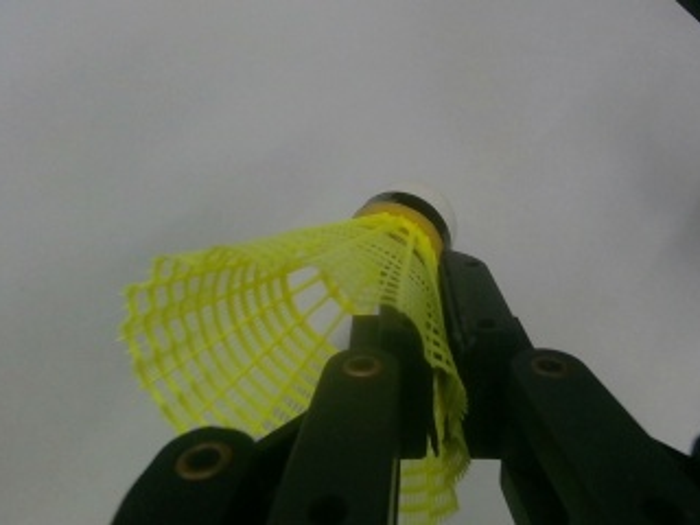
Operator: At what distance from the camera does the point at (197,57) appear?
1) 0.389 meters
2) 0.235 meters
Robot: 2
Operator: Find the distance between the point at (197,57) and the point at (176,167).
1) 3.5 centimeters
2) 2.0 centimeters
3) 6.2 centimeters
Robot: 3
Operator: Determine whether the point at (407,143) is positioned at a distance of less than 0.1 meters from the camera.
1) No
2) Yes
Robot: 1
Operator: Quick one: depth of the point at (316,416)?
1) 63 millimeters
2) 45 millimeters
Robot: 1
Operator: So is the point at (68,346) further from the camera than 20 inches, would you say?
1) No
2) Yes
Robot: 1
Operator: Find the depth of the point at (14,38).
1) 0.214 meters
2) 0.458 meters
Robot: 1
